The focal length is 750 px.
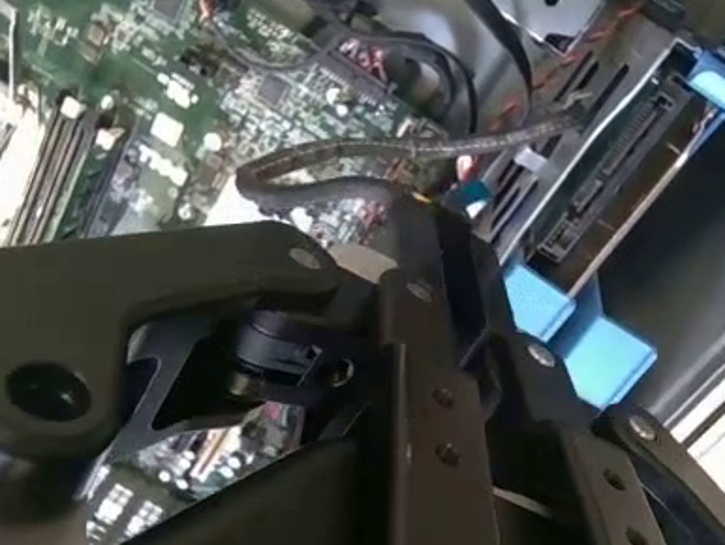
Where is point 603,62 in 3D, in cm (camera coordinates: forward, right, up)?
(22.1, 7.3, 6.4)

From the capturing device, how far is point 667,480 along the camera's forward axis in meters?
0.11

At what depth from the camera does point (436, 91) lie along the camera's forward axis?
13.20 inches

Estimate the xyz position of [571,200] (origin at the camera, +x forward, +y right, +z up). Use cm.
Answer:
(20.7, 5.9, 2.0)

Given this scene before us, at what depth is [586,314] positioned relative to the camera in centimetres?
22.0

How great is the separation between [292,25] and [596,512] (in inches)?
11.65

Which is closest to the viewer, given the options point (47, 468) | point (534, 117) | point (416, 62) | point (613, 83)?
point (47, 468)

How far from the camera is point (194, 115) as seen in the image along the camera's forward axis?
1.185 feet

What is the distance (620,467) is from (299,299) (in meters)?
0.05

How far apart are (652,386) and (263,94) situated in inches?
8.47

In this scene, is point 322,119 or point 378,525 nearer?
point 378,525

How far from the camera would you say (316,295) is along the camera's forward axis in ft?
0.38

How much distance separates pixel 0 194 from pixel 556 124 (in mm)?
307

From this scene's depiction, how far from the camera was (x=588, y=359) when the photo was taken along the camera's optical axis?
0.718 ft

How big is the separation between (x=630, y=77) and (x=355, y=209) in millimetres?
183

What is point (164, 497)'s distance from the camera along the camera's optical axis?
1.501ft

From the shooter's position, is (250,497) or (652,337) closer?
(250,497)

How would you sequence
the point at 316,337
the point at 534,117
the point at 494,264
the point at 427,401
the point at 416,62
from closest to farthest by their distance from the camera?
the point at 427,401
the point at 316,337
the point at 494,264
the point at 534,117
the point at 416,62

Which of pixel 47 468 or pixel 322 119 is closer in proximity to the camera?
pixel 47 468

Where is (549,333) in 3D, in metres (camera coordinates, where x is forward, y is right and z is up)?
(0.216, 0.055, -0.018)

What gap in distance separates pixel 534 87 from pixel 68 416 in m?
0.22

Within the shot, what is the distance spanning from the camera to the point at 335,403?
11.7 cm

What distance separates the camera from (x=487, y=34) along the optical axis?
1.069 ft
